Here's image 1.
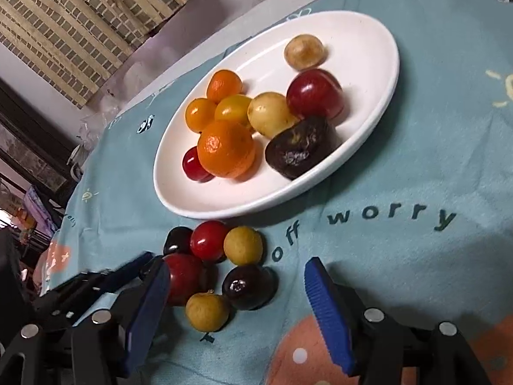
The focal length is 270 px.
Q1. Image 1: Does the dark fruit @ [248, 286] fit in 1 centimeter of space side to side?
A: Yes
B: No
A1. B

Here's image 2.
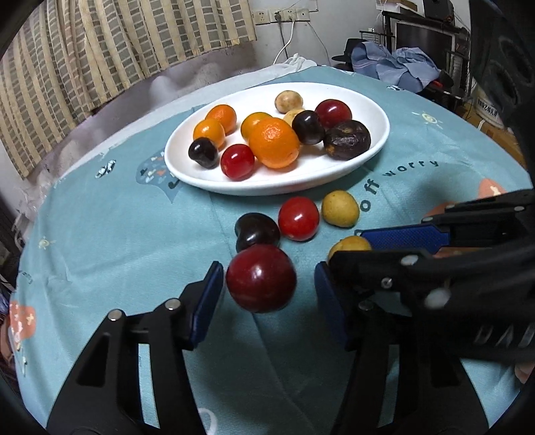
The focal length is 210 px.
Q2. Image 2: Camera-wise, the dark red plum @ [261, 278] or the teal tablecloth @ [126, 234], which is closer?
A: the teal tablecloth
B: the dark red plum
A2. B

